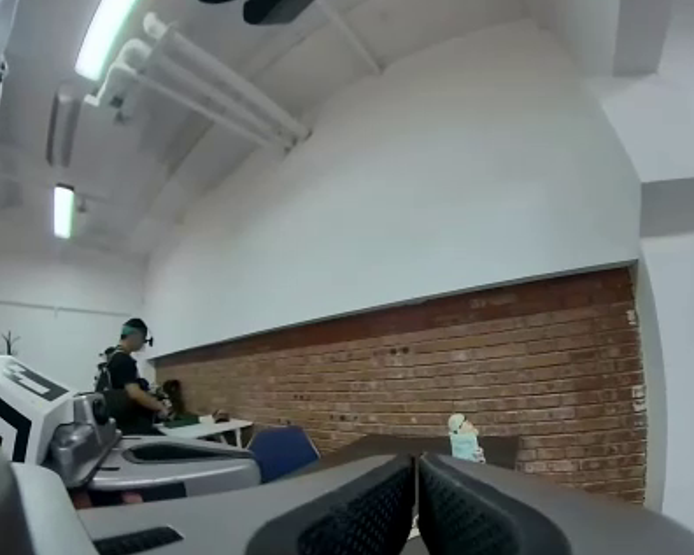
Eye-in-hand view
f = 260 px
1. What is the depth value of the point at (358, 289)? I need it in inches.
60.3 in
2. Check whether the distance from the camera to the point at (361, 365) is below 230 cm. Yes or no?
Yes
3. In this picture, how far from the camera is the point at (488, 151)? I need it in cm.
122.1 cm
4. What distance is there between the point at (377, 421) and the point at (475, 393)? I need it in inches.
24.7 in
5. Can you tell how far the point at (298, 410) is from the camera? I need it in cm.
184.3 cm
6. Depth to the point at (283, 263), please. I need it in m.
2.033 m
